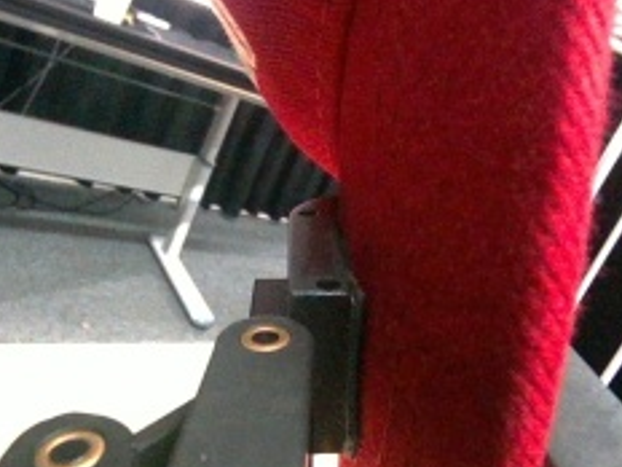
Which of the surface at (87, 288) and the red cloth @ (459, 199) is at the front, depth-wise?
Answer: Going with the red cloth @ (459, 199).
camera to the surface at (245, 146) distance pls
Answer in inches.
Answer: It's 94.7 inches away.
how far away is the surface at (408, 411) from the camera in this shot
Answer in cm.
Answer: About 7.5 centimetres.
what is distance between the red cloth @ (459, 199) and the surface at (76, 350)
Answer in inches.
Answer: They're about 20.7 inches apart.
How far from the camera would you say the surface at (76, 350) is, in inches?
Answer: Depth: 20.6 inches.
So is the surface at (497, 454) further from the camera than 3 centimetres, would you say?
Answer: yes
